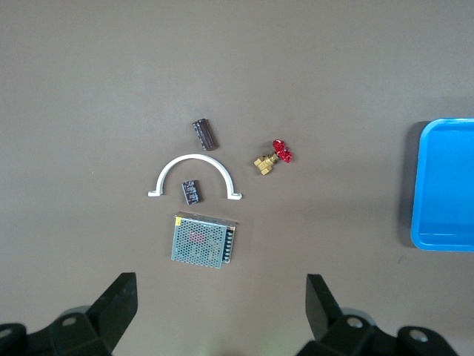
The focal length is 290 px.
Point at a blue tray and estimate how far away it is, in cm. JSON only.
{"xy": [443, 207], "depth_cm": 58.9}
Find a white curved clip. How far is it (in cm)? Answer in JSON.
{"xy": [232, 196], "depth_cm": 60.0}
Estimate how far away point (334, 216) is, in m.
0.614
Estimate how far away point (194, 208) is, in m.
0.636
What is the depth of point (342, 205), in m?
0.609
